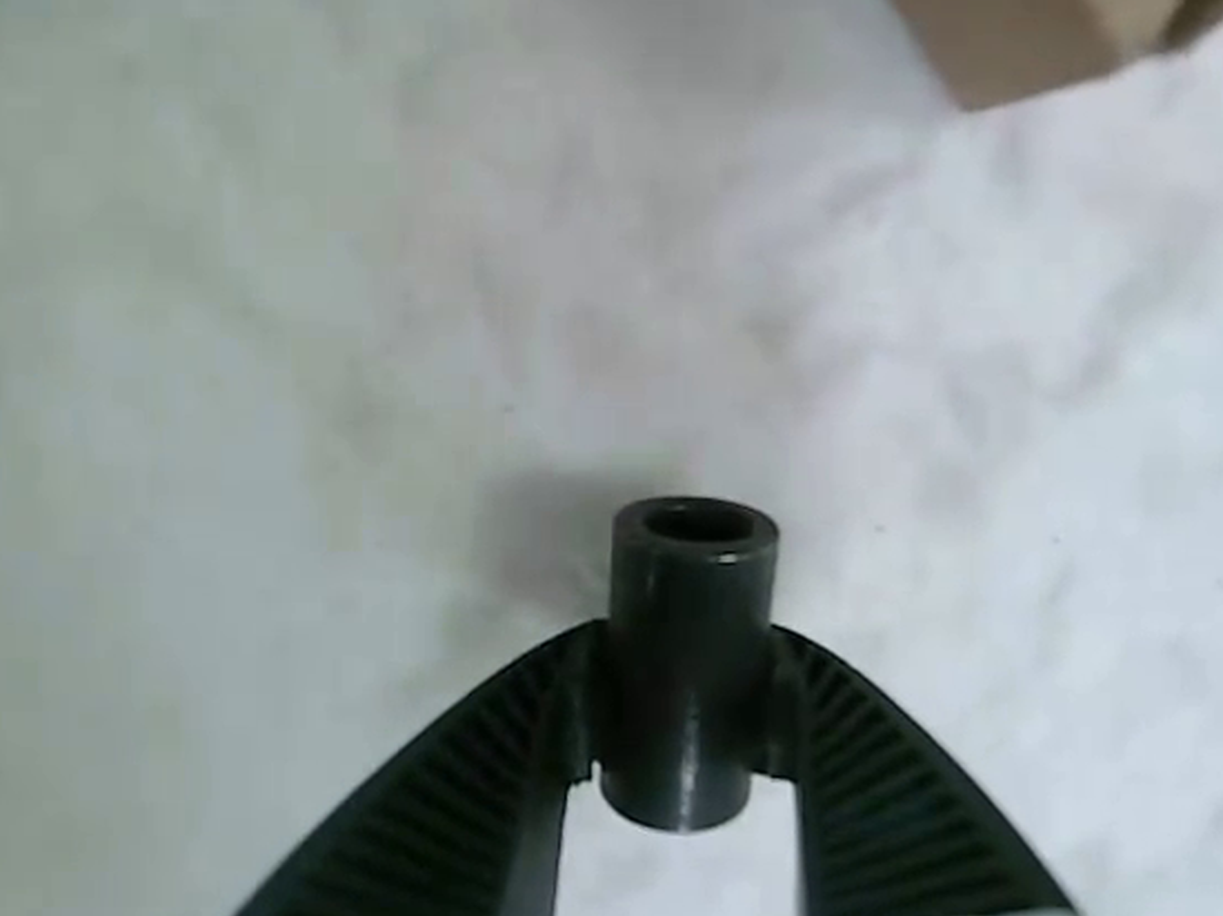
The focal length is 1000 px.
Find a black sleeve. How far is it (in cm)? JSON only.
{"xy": [688, 585], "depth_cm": 10.6}
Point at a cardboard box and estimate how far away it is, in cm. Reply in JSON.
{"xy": [1039, 27], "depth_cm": 8.7}
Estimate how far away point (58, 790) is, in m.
0.134
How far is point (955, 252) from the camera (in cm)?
11.9
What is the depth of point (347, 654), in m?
0.130
